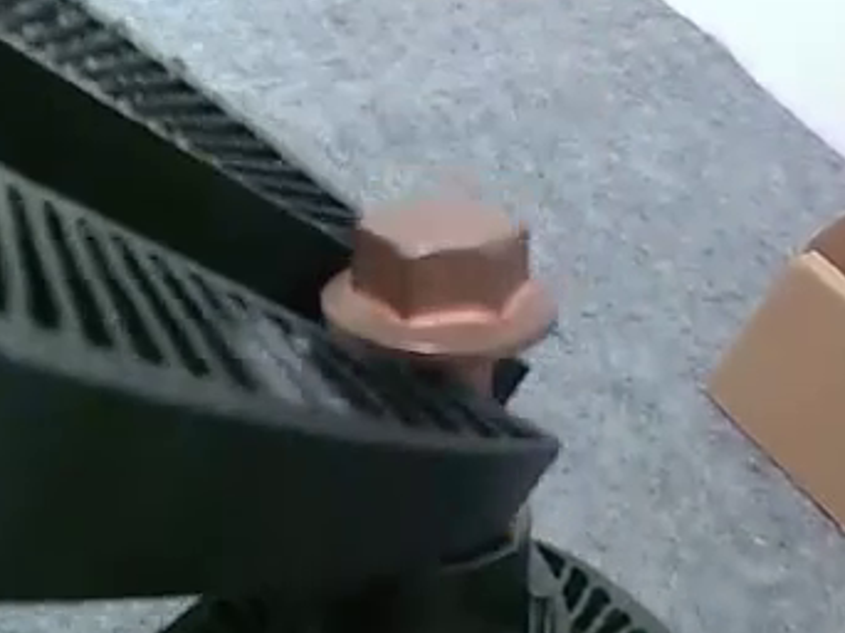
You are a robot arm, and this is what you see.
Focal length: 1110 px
(1) Depth to the copper bolt near (438, 285), please. Round it. Don't use digits.
Solution: Ten centimetres
(2) Let's figure out how wide the copper bolt near (438, 285) is. Round it. Don't use digits.
Solution: Two centimetres
